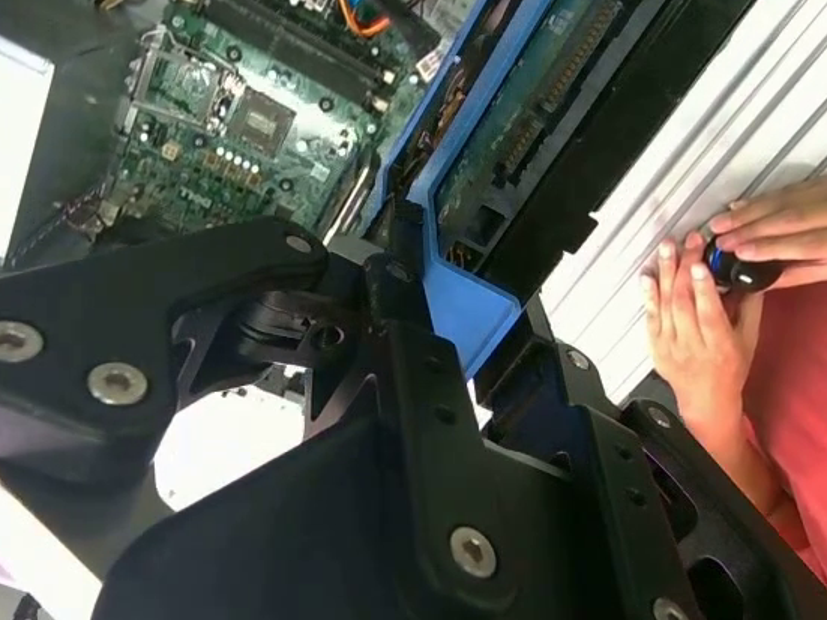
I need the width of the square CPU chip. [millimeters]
41 millimeters
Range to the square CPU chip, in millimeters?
464 millimeters
